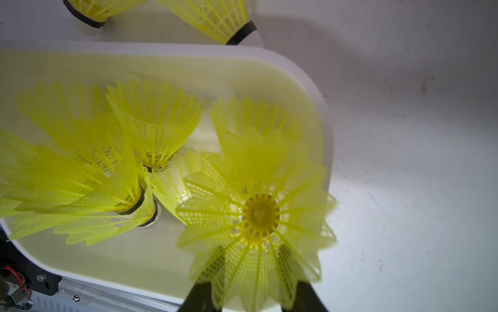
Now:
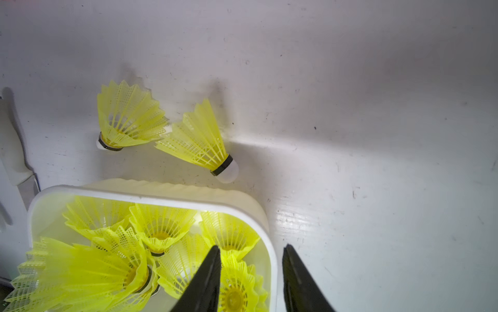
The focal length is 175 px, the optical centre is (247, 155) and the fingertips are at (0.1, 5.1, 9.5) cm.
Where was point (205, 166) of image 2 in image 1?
[213, 35]
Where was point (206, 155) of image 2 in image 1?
[212, 11]
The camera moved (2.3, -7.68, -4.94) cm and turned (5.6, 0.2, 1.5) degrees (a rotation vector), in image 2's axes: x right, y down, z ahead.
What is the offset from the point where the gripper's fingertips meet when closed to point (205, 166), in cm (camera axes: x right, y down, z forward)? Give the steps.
In image 1: (213, 35)
Lens distortion: small
Without the rotation = (213, 35) rotated by (-5.6, -0.2, -1.5) degrees = (212, 59)
Disparity in y = 59 - 166 = -107 px
Pixels from centre = 59 - 155 = -96 px
Depth = (focal length × move down - pixels from centre × move ahead) / disparity = (175 × (-7.68) - (-96) × (-4.94)) / (-107) = (-1344 - 474.24) / (-107) = -1818.24 / (-107) = 17.0 cm
Right of the camera = (x - centre x) × depth / focal length = (205 - 247) × 17.0 / 175 = -4.1 cm
Down from the camera = (y - centre y) × depth / focal length = (166 - 155) × 17.0 / 175 = 1.1 cm
From the fingertips = (right, down, depth) - fingertips = (-4.1, 1.1, 17.0) - (0.1, 5.1, 9.5) = (-4.2, -4.0, 7.5) cm
Would the fingertips close on that exact spot? no
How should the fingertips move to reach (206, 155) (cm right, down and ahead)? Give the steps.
In image 1: (212, 11)
Lens distortion: small
Without the rotation = (212, 11) rotated by (-5.6, -0.2, -1.5) degrees = (211, 38)
Disparity in y = 38 - 155 = -117 px
Pixels from centre = 38 - 155 = -117 px
Depth = (focal length × move down - pixels from centre × move ahead) / disparity = (175 × (-7.68) - (-117) × (-4.94)) / (-117) = (-1344 - 577.98) / (-117) = -1921.98 / (-117) = 16.4 cm
Right of the camera = (x - centre x) × depth / focal length = (206 - 247) × 16.4 / 175 = -3.8 cm
Down from the camera = (y - centre y) × depth / focal length = (155 - 155) × 16.4 / 175 = 0.0 cm
From the fingertips = (right, down, depth) - fingertips = (-3.8, 0.0, 16.4) - (0.1, 5.1, 9.5) = (-3.9, -5.1, 6.9) cm
Would the fingertips close on that exact spot? no
